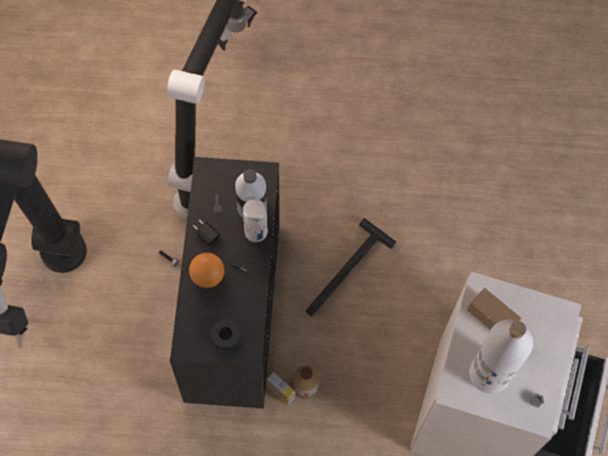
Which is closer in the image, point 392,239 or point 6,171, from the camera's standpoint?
point 6,171

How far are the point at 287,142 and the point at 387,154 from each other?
286mm

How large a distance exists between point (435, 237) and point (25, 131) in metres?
1.198

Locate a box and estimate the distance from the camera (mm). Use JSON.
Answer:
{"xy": [490, 310], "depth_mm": 2351}

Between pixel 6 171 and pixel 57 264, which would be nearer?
pixel 6 171

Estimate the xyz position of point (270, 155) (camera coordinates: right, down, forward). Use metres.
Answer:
(-0.095, -0.206, 3.101)

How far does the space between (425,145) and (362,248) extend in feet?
1.241

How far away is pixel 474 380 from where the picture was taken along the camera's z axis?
2.317 metres

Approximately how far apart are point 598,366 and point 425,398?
0.442m

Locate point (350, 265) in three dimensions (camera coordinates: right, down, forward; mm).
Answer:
(124, 101, 2945)

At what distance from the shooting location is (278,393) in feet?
9.161

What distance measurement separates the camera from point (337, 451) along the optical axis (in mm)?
2772

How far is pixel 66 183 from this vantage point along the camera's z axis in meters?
3.054

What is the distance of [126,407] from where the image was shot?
280.8 cm

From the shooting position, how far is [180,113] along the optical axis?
265.6cm

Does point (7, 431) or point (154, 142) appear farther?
point (154, 142)

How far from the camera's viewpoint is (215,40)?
2.706 meters

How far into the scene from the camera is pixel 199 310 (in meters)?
2.512

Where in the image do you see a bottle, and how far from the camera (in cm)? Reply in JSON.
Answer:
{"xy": [501, 356], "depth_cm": 211.5}
